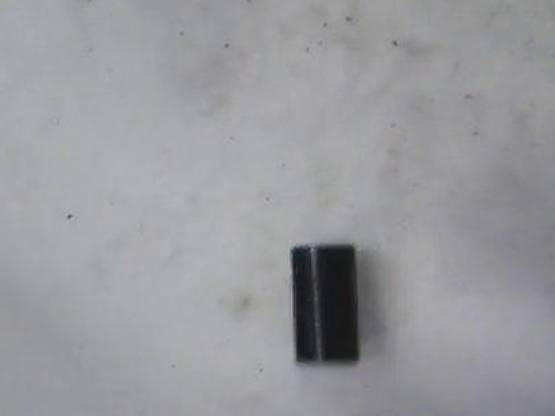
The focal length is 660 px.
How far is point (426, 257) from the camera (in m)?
0.189
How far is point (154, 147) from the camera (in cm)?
20.7
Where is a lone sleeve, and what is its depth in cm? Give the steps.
Pixel: (322, 302)
Opposite edges: (323, 246), (326, 361)
Size in pixels = √((326 − 323)² + (361 − 246)²) = 115 px
Physical size ≈ 3.2 cm
Distance = focal length × physical size ÷ size in pixels = 660 × 3.2 ÷ 115 = 18.4 cm
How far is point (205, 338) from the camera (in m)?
0.210
